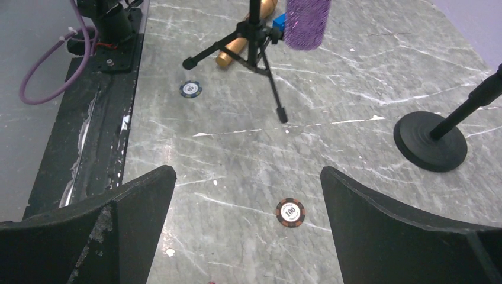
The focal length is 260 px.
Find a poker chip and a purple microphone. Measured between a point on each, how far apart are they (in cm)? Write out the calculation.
Poker chip: pixel (290, 210), depth: about 35.3 cm
Purple microphone: pixel (307, 12), depth: about 21.2 cm
Difference across the image: about 20.2 cm
Depth difference = 35.3 - 21.2 = 14.1 cm
Total distance = sqrt(difference across the image^2 + depth difference^2) = sqrt(20.2^2 + 14.1^2) = 24.6 cm
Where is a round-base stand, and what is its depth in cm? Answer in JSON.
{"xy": [438, 156], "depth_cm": 38.9}
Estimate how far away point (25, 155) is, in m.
0.382
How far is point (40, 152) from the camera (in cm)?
38.5
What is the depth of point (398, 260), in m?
0.069
